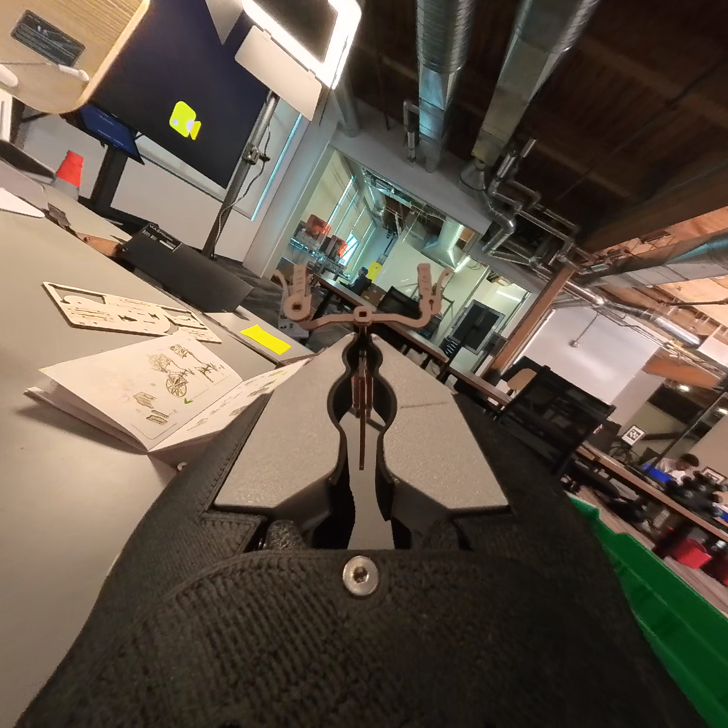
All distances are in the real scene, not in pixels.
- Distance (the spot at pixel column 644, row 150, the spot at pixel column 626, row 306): 2622 mm
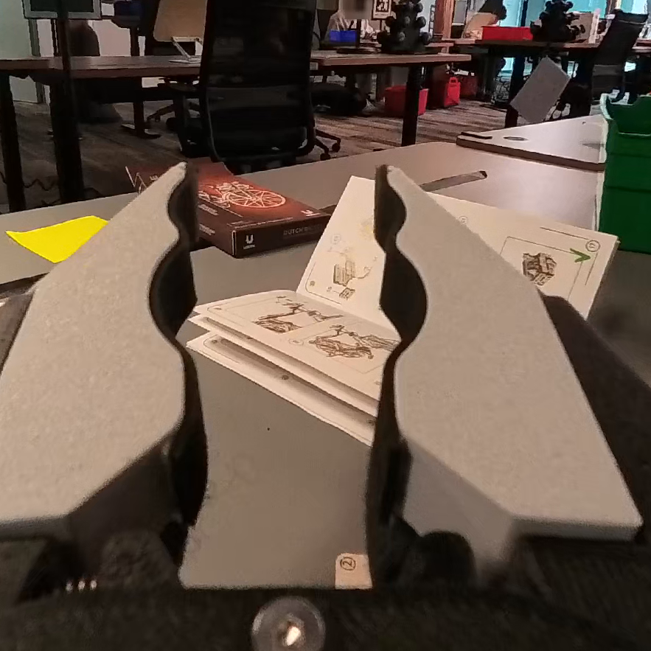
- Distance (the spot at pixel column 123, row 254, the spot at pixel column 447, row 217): 60 mm
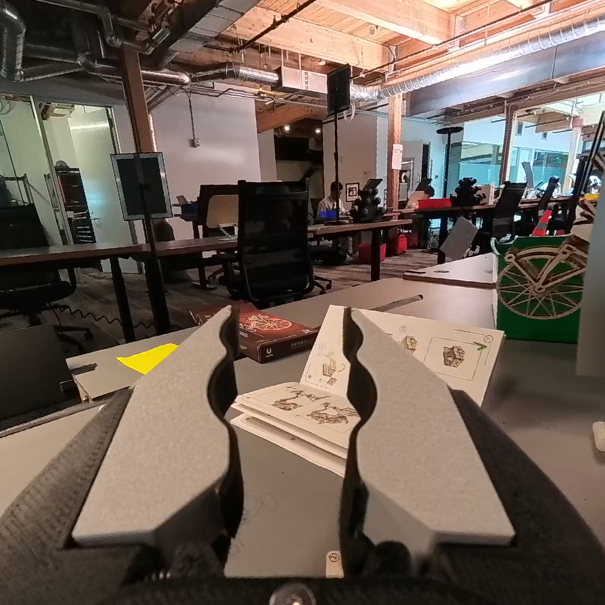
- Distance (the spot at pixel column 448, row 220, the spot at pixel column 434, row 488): 5444 mm
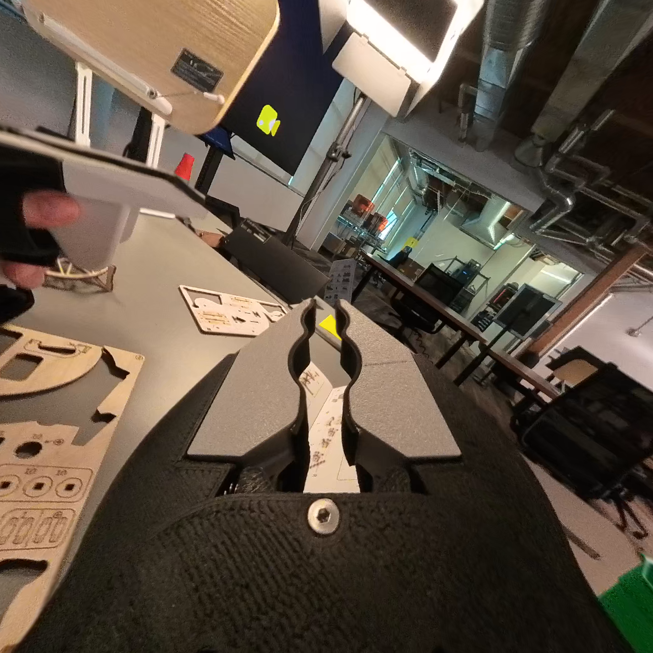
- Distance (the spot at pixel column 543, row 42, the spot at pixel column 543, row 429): 3819 mm
